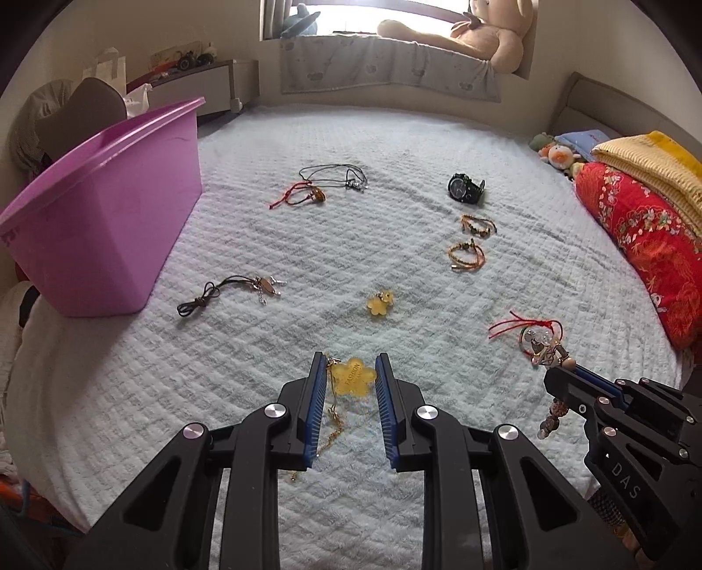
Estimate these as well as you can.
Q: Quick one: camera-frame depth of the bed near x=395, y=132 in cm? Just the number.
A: 74.1
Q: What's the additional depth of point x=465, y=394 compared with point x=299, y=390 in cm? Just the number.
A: 11.5
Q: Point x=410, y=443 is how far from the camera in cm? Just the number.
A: 6.8
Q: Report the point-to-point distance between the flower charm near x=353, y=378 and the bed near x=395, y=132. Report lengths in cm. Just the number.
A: 84.8
